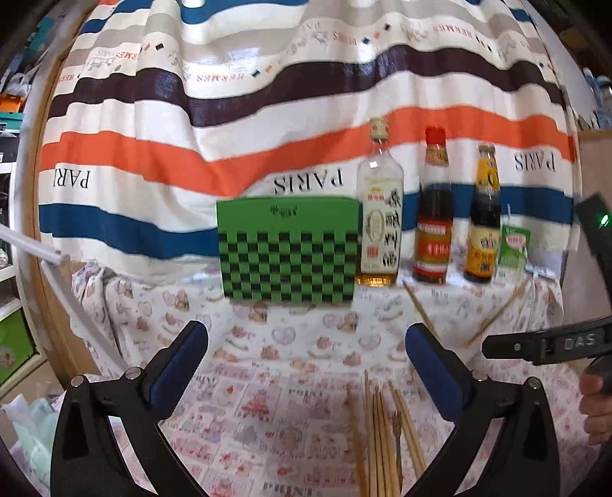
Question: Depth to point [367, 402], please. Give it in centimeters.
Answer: Approximately 27.6 cm

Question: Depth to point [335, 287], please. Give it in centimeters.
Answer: Approximately 29.3 cm

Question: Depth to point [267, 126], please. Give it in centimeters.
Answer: Approximately 30.2 cm

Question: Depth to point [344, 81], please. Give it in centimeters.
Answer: Approximately 31.5 cm

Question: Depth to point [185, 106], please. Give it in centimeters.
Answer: Approximately 28.5 cm

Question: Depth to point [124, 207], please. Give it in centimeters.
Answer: Approximately 29.5 cm

